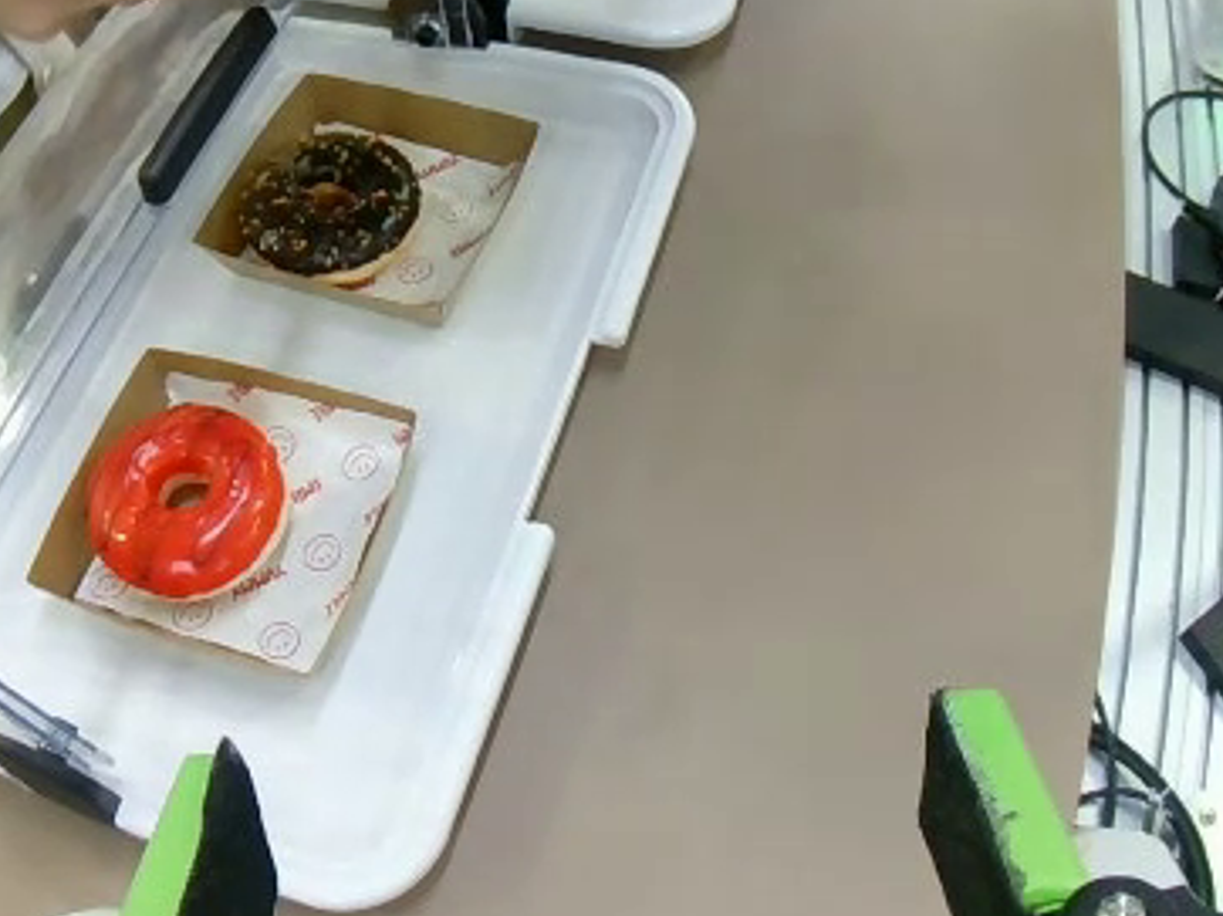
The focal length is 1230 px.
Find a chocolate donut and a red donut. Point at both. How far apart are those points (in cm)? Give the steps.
Chocolate donut: at (329, 211), depth ~ 61.3 cm
Red donut: at (187, 505), depth ~ 53.0 cm
Gap across the image ~ 15.1 cm
Depth gap = 61.3 - 53.0 = 8.3 cm
Distance = sqrt(gap across the image**2 + depth gap**2) = sqrt(15.1**2 + 8.3**2) = 17.2 cm
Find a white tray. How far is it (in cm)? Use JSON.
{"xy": [366, 745], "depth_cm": 48.6}
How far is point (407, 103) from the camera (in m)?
0.649
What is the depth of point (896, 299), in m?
0.595
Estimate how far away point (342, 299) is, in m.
0.597
